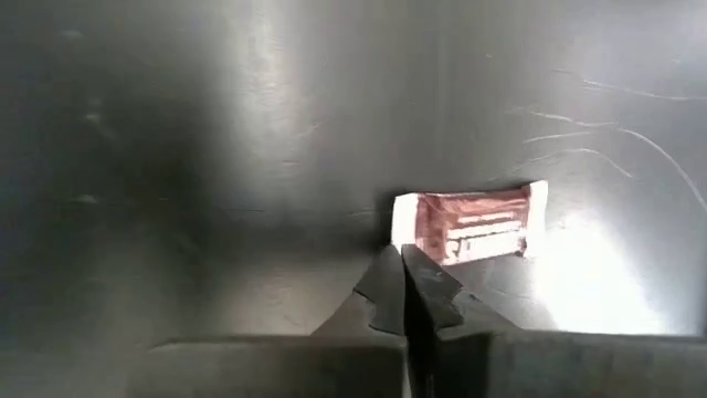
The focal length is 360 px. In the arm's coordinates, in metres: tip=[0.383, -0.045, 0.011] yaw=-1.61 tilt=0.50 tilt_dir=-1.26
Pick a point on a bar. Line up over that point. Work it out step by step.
Bar: at (403, 226)
Going straight down, the gripper lands at: (372, 248)
Offset right in the image ≈ 0.006 m
Offset up in the image ≈ 0.010 m
Image right, in the arm's axes = (cos(yaw), sin(yaw)) = (cos(-1.61), sin(-1.61)) = (-0.039, -0.999)
Image up, in the arm's axes = (-sin(yaw), cos(yaw)) = (0.999, -0.039)
Move = offset right × image right + offset up × image up = 0.006 × (-0.039, -0.999) + 0.010 × (0.999, -0.039) = (0.010, -0.006) m
New position = tip + move = (0.383, -0.045) + (0.010, -0.006) = (0.393, -0.051) m
Length of the move = √(0.010² + (-0.006)²) = 0.012 m
Lined up to begin with (within 0.02 m)? 0.012 < 0.02, so yes
